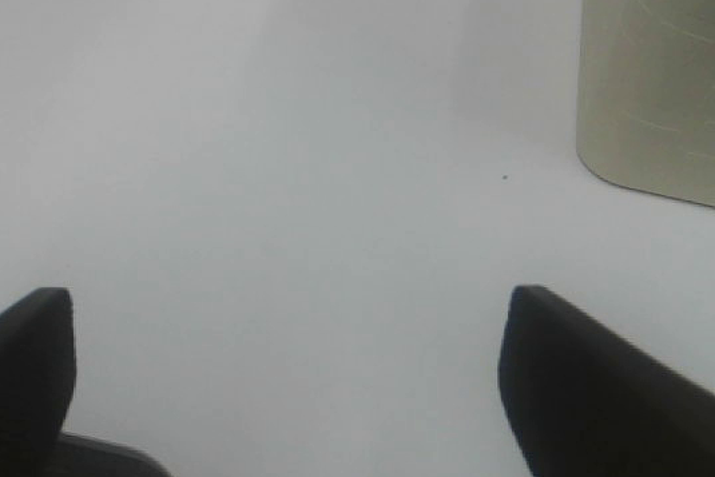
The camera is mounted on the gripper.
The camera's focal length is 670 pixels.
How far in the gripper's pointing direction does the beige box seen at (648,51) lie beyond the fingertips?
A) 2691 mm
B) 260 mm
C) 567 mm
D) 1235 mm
B)
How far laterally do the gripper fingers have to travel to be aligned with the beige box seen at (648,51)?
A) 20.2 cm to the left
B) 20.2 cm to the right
B)
